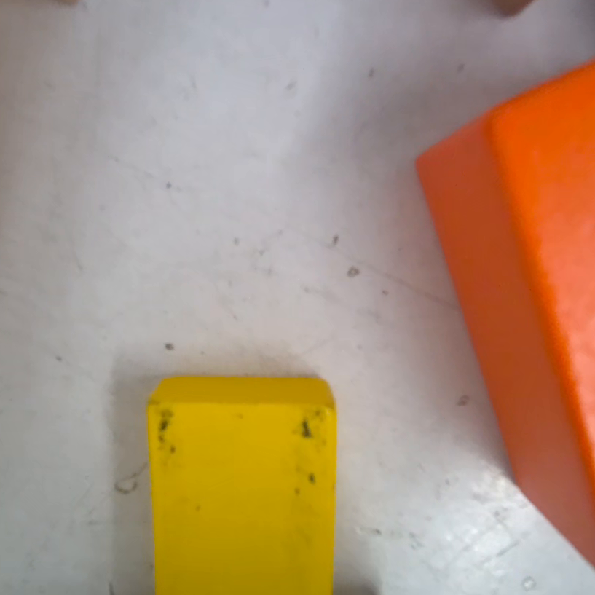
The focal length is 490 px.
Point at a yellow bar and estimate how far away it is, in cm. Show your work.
Location: (242, 438)
Endpoints: (155, 580), (331, 580)
Size in the image = 331 - 155 = 176 px
Physical size: about 2.8 cm
Depth = focal length * physical size / size in the image = 490 * 2.8 / 176 = 7.8 cm
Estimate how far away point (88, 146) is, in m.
0.08
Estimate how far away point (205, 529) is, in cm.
7.7
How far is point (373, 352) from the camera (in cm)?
8.4
